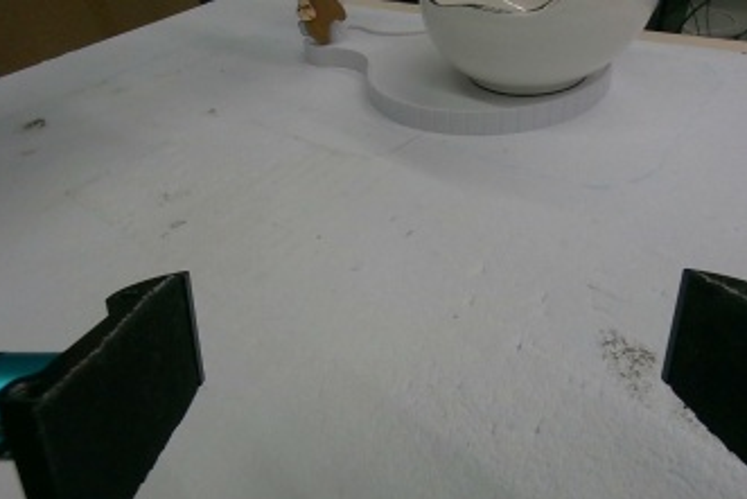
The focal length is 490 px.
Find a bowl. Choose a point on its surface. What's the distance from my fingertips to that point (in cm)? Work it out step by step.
Where the fingertips would meet: pixel (417, 299), depth ≈ 11.2 cm
Bowl: pixel (526, 46), depth ≈ 25.5 cm
Forward = object depth - fingertip depth = 25.5 - 11.2 = 14.3 cm
Right of the fingertips ≈ 6.8 cm
Down from the fingertips ≈ -12.3 cm
Distance = √(forward² + right² + down²) = √(14.3² + 6.8² + (-12.3)²) = 20.1 cm
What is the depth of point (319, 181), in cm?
27.8
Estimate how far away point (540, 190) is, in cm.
24.6
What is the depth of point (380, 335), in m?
0.191
